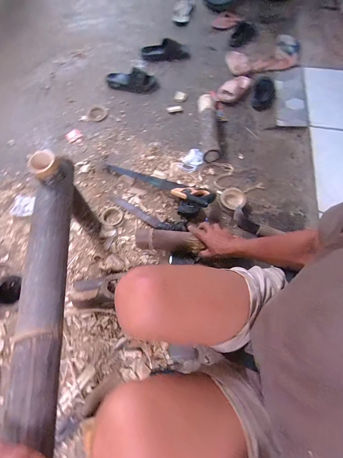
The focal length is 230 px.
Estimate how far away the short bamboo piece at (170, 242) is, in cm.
76.4
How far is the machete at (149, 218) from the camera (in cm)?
85.7
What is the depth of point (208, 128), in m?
0.953
